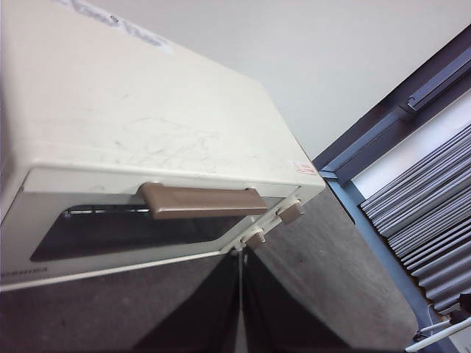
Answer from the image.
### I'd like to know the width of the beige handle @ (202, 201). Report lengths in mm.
Approximately 25 millimeters.

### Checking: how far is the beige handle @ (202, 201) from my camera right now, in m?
That's 0.272 meters.

